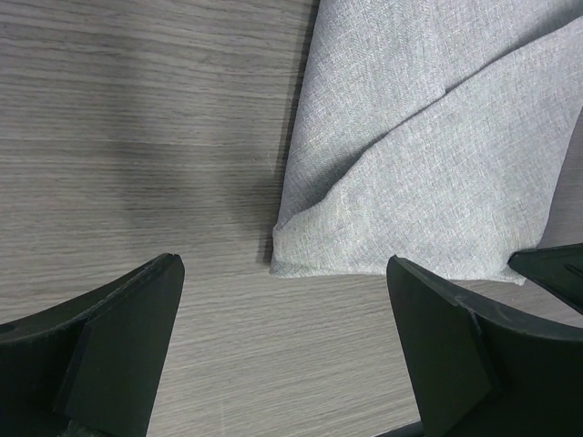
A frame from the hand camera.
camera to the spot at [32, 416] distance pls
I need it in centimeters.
about 6.5 cm
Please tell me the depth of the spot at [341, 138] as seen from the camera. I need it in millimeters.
about 199 mm
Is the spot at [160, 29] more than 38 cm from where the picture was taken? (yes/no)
no
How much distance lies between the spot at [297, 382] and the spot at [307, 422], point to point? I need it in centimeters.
about 4.0 cm
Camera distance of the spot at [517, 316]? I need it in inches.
about 3.3 in
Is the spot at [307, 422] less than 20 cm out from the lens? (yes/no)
no
